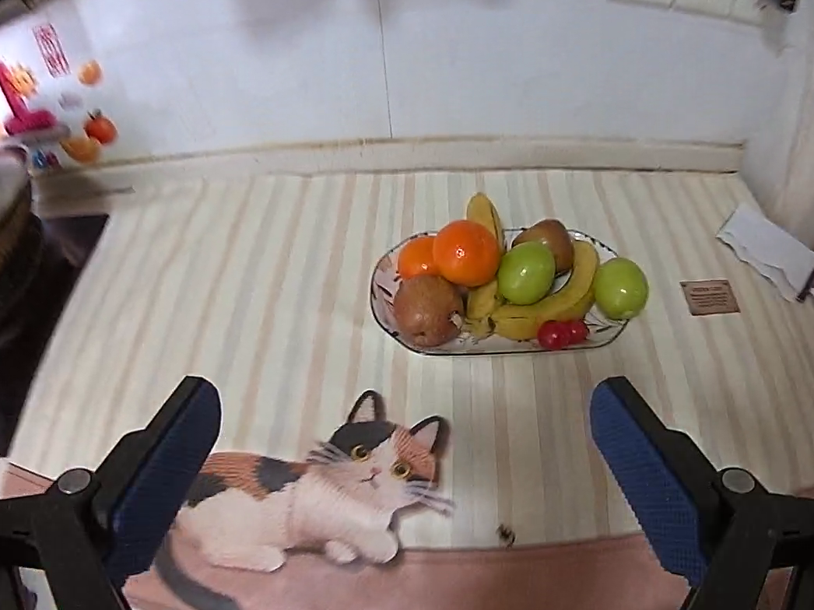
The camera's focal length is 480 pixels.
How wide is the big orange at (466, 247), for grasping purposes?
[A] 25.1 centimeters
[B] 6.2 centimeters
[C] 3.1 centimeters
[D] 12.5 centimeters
B
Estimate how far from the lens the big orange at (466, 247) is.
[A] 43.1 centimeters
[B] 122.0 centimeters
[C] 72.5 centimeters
A
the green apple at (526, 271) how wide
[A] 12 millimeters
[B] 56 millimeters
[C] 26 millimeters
B
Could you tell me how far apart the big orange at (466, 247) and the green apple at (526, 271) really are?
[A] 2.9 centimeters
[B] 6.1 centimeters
B
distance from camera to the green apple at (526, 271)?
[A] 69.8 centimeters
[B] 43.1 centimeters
B
